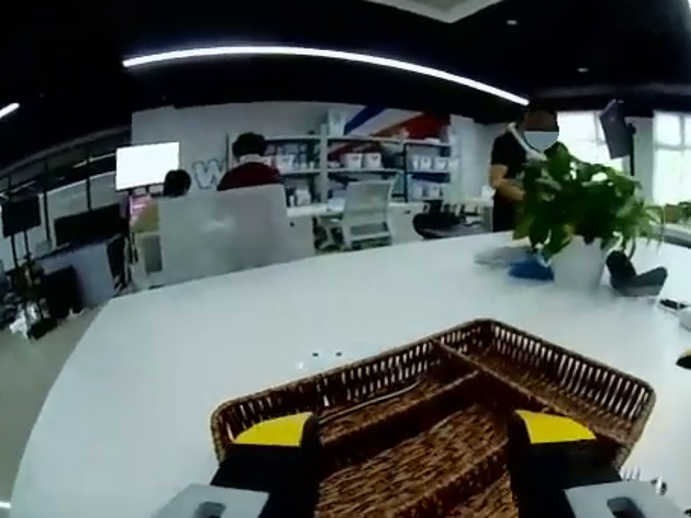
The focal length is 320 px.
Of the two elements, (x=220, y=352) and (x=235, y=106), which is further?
(x=235, y=106)

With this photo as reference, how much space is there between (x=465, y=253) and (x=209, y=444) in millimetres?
913

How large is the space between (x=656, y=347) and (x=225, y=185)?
6.892 ft

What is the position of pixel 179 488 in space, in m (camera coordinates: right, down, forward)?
(-0.161, 0.196, 0.205)

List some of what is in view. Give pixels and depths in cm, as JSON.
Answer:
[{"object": "tray", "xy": [343, 394], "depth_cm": 31.1}]

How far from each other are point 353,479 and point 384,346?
0.24 m

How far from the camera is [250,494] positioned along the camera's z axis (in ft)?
0.20

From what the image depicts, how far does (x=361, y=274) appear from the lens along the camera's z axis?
82.1cm

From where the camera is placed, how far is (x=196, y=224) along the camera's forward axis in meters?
0.94

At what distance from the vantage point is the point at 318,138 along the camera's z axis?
4537 millimetres

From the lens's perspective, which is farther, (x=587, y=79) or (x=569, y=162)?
(x=587, y=79)

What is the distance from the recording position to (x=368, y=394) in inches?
12.76

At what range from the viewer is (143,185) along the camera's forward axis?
215.5cm

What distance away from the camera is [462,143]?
502.8 centimetres

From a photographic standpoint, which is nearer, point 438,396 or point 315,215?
point 438,396

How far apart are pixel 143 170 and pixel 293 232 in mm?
1390

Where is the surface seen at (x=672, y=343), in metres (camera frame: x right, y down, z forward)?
(0.524, 0.130, 0.303)

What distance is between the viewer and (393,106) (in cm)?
470.0
